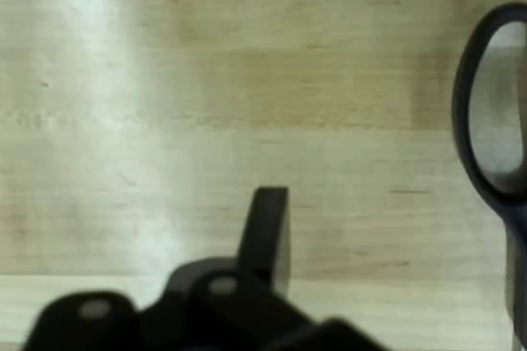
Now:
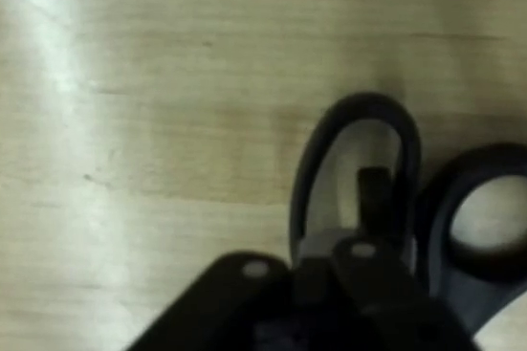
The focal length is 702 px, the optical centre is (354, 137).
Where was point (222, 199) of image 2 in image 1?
[410, 128]
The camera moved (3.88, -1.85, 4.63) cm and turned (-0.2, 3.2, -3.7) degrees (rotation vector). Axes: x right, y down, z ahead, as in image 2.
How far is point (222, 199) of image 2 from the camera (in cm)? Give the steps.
Match in image 1: (410, 128)
Lens distortion: small
Corrected for the turn = (410, 128) rotated by (0.2, -3.2, 3.7) degrees = (371, 128)
Shift in x = 371 − 222 = 149 px
Pixels from centre = 371 − 354 = 17 px
Depth = (focal length × move right − pixels from centre × move ahead) ÷ shift = (702 × 3.88 − 17 × 4.63) ÷ 149 = (2723.76 − 78.71) ÷ 149 = 2645.05 ÷ 149 = 17.8 cm
